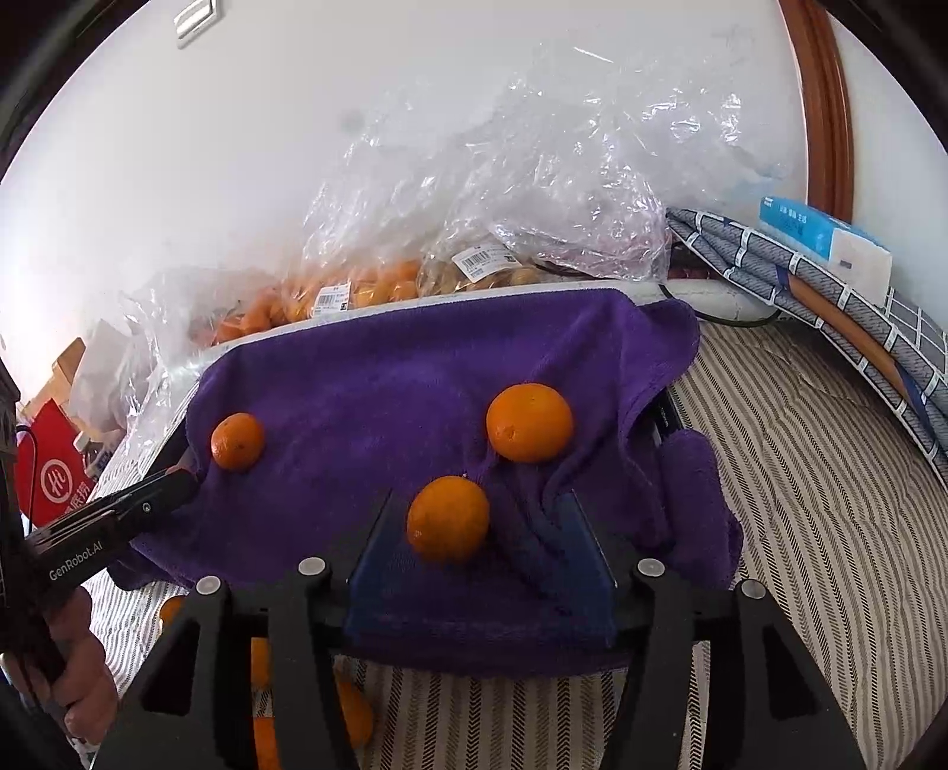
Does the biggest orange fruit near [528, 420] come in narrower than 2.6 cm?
No.

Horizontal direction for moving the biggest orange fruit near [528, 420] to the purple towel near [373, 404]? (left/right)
left

